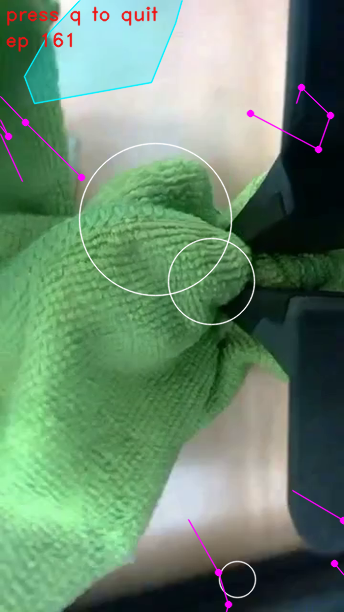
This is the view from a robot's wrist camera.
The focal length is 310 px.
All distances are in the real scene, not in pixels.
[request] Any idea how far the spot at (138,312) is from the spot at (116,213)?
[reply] 1 in
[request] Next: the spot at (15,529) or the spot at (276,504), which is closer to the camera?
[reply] The spot at (15,529)
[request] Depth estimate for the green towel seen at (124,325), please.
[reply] 3 in
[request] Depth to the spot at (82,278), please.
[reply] 3 in
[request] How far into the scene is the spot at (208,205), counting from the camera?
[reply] 4 in
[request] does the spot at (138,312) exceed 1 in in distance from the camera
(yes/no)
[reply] Yes
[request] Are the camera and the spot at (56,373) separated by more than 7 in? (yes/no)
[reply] No
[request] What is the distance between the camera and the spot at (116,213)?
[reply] 3 in
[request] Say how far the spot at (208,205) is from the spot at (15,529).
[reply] 4 in
